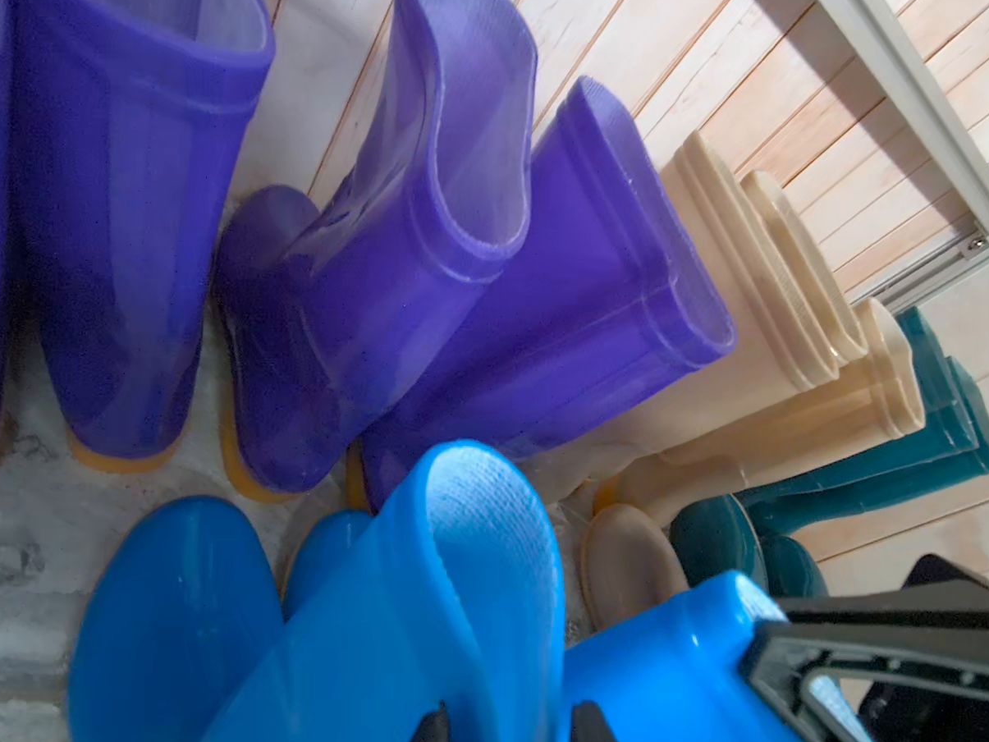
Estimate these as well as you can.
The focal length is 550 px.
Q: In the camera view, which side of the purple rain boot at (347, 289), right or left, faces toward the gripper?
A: right
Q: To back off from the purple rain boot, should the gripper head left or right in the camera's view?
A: right
